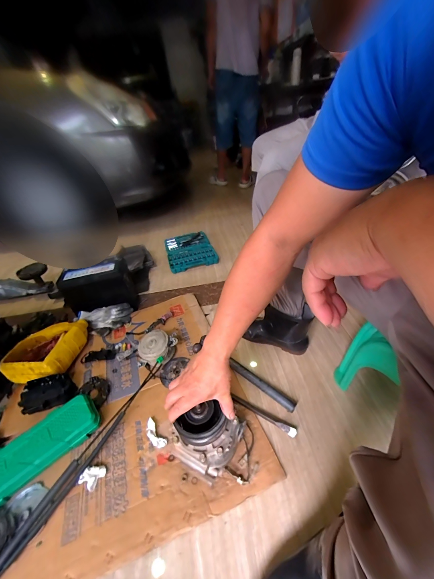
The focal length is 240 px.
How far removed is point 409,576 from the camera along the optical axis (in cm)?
9.7

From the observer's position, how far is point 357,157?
0.250 meters

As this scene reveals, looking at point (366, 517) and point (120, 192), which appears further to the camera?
point (120, 192)

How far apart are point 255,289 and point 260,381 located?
0.360m

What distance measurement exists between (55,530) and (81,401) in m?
0.233

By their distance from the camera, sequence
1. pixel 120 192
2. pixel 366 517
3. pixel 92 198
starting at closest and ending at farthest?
pixel 366 517 < pixel 120 192 < pixel 92 198

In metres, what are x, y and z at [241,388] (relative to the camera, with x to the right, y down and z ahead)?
(0.070, 0.282, 0.687)

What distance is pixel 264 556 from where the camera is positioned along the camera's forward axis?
419 millimetres

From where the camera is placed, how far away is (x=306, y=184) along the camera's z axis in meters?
0.299

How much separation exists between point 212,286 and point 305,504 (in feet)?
2.581

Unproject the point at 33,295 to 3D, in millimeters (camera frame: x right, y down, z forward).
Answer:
(-880, 30, 1157)

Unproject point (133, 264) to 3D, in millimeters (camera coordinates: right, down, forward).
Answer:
(-432, -130, 1250)

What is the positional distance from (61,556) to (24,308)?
3.199 feet

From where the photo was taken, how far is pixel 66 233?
1761mm

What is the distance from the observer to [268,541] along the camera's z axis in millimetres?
435

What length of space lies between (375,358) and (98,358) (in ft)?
2.545

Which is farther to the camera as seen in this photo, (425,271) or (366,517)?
(366,517)

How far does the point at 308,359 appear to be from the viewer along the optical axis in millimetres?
728

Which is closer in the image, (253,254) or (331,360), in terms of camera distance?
(253,254)

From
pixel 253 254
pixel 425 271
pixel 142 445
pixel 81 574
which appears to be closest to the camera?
pixel 425 271

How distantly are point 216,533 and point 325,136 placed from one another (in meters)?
0.660

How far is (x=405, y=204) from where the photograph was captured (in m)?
0.127

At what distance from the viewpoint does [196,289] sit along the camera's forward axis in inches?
42.87
